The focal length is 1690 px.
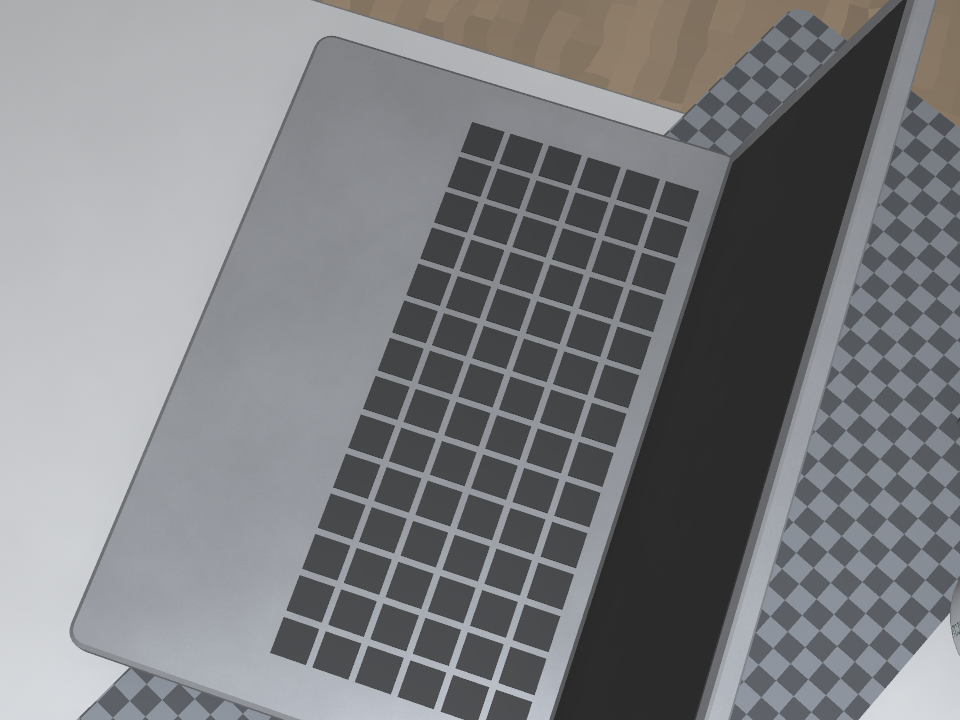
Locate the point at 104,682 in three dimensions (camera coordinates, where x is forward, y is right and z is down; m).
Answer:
(0.723, -0.161, 0.138)

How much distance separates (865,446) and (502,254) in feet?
0.60

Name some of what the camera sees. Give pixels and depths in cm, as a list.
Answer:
- laptop (499, 400): 75.0 cm

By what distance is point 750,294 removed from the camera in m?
0.66

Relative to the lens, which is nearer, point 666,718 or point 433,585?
point 666,718

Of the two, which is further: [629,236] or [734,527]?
[629,236]

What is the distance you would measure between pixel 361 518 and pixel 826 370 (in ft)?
0.81

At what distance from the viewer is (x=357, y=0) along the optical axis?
1590mm

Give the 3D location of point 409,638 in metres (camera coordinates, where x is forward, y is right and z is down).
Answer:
(0.714, -0.030, 0.118)

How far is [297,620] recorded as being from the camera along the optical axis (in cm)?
71.7

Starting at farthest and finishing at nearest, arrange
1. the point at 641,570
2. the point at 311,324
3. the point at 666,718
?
the point at 311,324
the point at 641,570
the point at 666,718

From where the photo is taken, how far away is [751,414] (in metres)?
0.60

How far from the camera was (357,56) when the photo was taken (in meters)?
0.81

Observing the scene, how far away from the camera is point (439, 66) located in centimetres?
82.1

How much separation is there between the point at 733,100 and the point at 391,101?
164 mm

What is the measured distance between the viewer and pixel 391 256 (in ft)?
2.53

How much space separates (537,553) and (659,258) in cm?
14.8

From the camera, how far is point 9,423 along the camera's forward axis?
76.1 centimetres
